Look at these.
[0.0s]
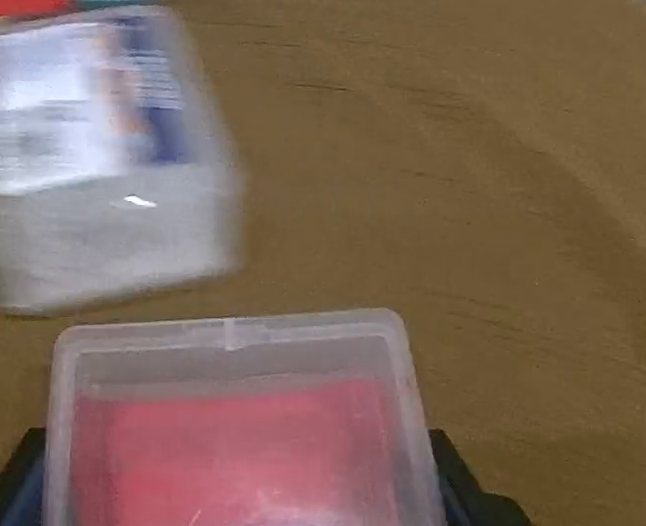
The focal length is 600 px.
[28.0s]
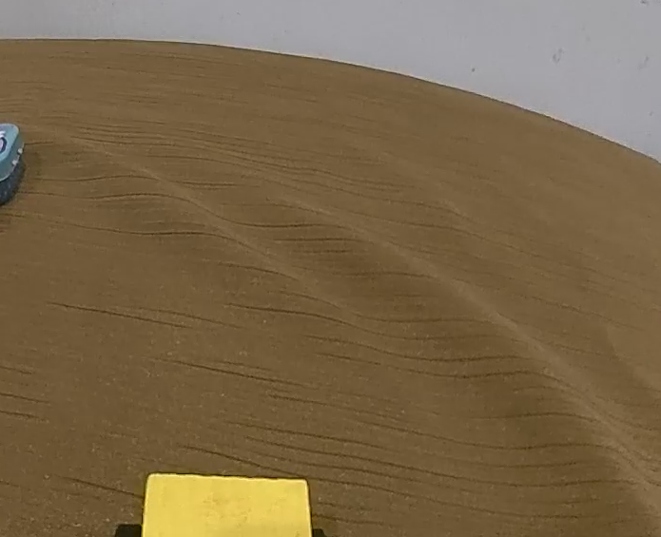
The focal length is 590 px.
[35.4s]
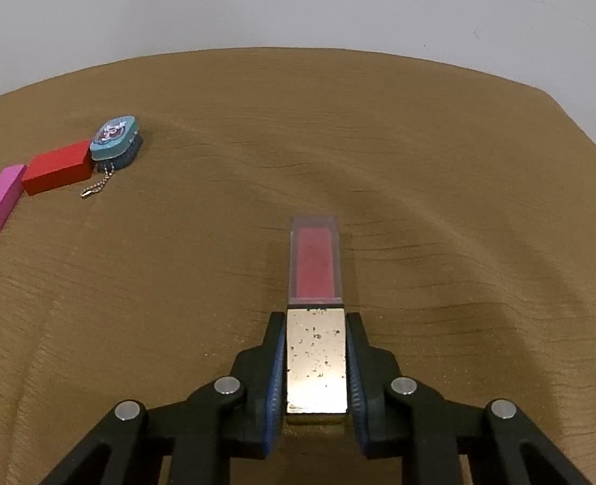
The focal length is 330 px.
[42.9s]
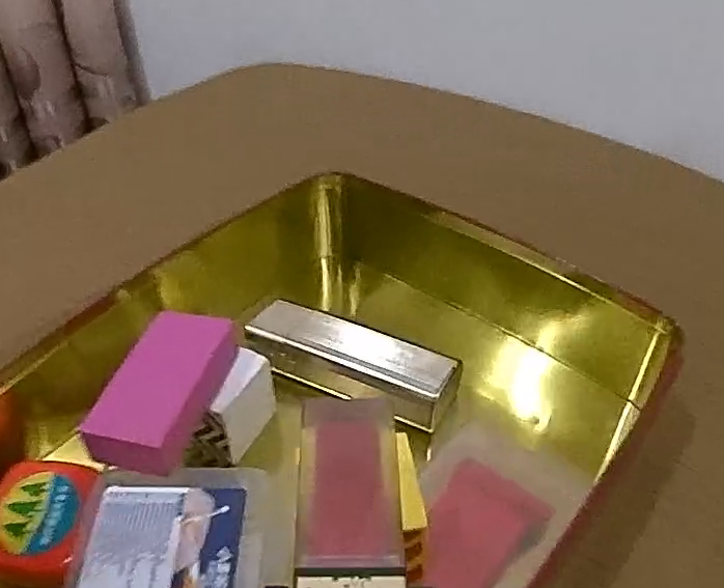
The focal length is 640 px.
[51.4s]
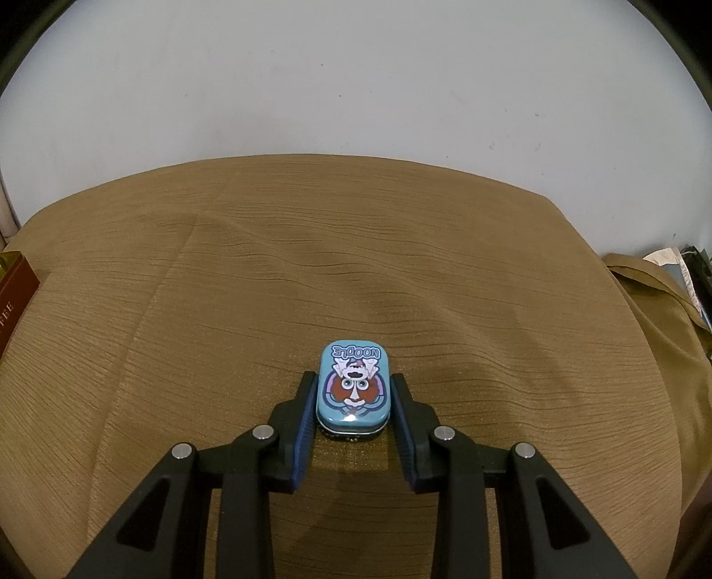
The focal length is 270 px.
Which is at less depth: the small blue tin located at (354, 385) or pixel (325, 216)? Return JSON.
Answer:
{"result": "small blue tin located at (354, 385)"}
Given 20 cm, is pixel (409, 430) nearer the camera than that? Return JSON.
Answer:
{"result": true}
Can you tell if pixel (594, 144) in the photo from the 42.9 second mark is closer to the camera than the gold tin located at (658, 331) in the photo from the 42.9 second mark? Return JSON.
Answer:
{"result": false}
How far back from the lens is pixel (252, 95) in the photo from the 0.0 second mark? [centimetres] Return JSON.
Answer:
{"result_cm": 17.3}
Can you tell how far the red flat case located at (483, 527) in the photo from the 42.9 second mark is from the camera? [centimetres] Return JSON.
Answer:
{"result_cm": 19.6}
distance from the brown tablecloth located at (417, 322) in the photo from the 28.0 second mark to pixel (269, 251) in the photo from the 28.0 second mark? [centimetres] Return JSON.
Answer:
{"result_cm": 5.8}
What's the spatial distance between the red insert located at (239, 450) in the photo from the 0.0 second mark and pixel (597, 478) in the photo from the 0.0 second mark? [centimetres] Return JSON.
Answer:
{"result_cm": 7.9}
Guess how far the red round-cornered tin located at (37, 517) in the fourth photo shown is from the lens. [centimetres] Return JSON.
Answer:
{"result_cm": 17.2}
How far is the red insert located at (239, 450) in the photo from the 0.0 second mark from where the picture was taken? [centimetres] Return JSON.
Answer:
{"result_cm": 8.9}
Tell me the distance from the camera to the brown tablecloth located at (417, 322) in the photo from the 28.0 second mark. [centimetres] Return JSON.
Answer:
{"result_cm": 19.7}
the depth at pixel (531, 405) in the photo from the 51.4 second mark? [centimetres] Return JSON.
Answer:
{"result_cm": 12.0}
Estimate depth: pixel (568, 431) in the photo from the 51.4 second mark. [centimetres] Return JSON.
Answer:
{"result_cm": 10.7}
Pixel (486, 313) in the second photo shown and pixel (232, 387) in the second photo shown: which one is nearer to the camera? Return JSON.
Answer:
{"result": "pixel (232, 387) in the second photo shown"}
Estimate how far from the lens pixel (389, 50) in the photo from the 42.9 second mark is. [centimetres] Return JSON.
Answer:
{"result_cm": 54.7}
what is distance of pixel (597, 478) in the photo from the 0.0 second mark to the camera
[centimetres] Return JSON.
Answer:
{"result_cm": 11.4}
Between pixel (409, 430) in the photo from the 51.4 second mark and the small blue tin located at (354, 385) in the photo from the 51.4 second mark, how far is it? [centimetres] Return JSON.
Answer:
{"result_cm": 3.0}
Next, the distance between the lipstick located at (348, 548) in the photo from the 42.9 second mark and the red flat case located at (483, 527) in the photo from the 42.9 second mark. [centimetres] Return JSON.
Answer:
{"result_cm": 10.7}
